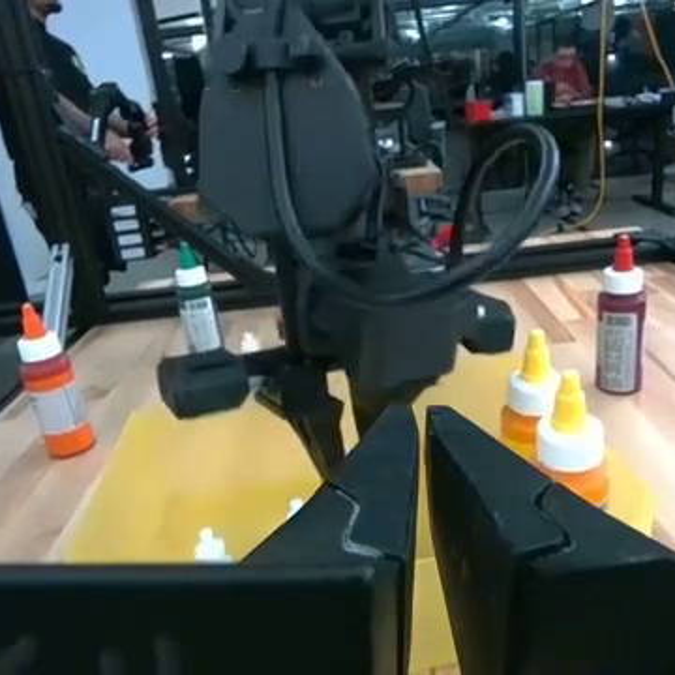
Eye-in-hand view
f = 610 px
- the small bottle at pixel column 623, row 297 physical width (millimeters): 33
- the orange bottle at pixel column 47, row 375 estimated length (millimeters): 117
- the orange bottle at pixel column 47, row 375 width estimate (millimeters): 34
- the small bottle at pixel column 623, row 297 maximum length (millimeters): 117
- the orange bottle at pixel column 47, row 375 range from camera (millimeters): 444
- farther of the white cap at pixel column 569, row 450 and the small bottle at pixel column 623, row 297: small bottle
